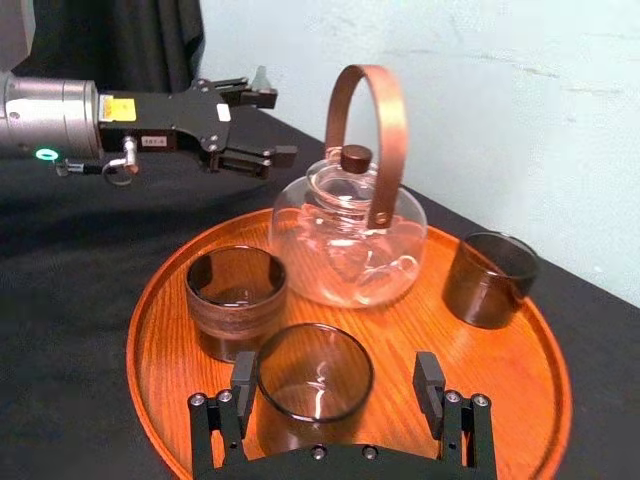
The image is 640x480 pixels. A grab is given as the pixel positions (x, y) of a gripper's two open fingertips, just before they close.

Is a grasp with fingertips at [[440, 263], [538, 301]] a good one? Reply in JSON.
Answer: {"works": true}

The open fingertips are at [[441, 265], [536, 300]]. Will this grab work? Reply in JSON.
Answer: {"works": true}

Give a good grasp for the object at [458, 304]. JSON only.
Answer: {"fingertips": [[440, 261], [541, 299]]}

